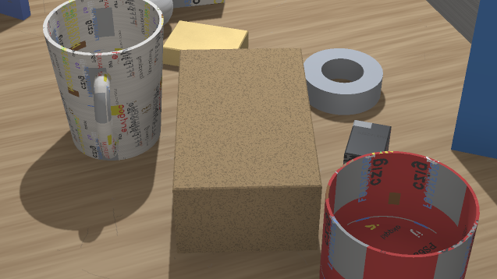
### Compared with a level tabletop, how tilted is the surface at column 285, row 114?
0°

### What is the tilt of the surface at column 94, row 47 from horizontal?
85°

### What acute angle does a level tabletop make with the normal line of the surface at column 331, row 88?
88°

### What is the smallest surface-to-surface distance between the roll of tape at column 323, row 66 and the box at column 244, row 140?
1.0 centimetres

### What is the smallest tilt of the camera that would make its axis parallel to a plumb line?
50°

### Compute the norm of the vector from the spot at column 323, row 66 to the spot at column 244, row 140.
15.1 centimetres

